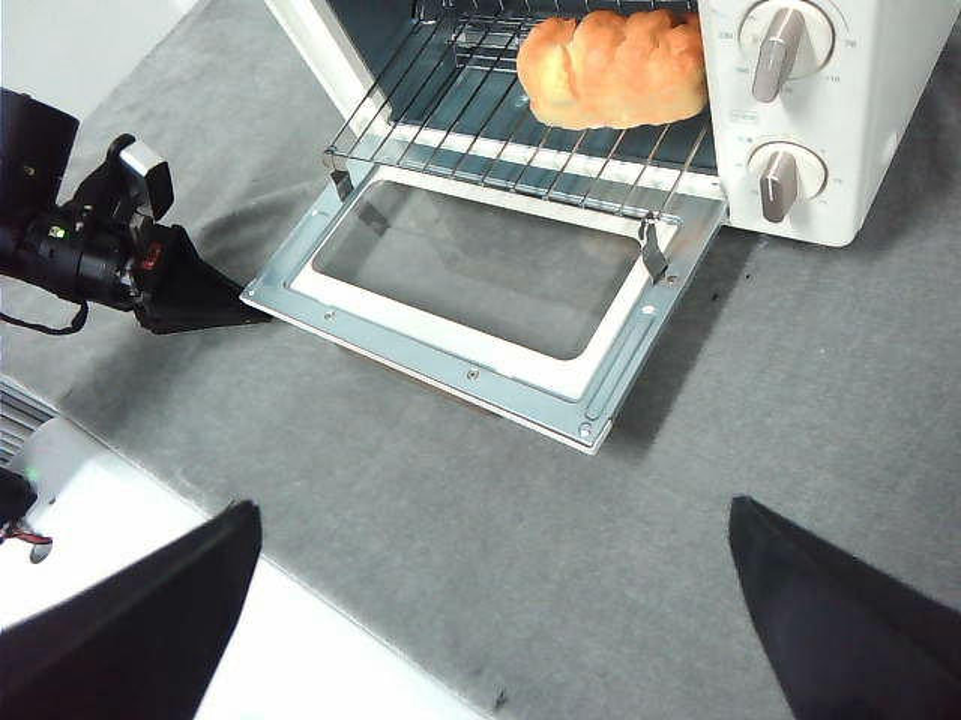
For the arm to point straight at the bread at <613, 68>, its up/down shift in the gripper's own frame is 8.4 centimetres up.
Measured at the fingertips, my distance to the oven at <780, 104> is 25.4 centimetres.
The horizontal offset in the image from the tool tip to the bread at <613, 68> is 6.0 centimetres to the right.
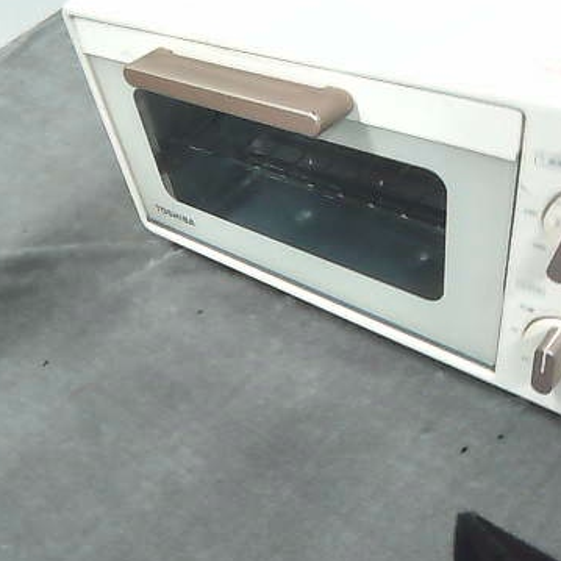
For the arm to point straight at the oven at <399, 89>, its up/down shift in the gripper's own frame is 7.4 centimetres up.
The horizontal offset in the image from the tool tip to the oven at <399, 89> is 8.3 centimetres to the right.
